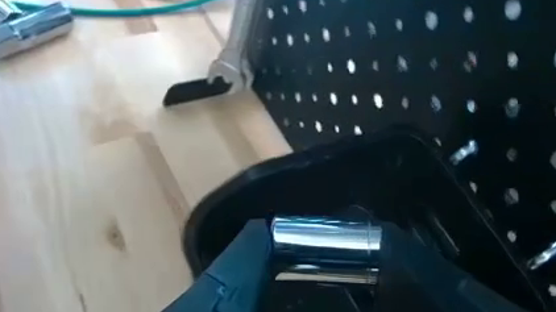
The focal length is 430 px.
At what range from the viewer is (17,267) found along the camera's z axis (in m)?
0.24

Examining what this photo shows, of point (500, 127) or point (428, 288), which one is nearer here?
point (428, 288)

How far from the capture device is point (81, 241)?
25.4 cm

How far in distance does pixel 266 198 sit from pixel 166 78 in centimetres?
21.9

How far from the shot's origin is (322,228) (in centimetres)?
10.3

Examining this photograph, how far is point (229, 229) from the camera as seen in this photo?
15.0 centimetres

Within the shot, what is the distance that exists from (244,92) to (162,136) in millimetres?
79

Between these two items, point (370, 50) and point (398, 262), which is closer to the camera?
point (398, 262)

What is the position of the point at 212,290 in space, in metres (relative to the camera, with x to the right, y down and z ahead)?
(-0.011, 0.022, 0.071)

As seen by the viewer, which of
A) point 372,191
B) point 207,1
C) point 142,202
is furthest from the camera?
point 207,1

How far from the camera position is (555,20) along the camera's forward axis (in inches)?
5.43

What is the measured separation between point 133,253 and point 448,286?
22.2cm

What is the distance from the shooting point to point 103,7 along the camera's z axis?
1.215 ft

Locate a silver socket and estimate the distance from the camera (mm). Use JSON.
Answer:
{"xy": [327, 237], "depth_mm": 101}

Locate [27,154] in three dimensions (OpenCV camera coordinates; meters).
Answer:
(-0.156, -0.001, 0.277)

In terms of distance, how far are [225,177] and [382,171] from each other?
141 mm

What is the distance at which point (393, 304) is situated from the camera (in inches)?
3.28

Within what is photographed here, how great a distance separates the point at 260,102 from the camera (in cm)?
35.3
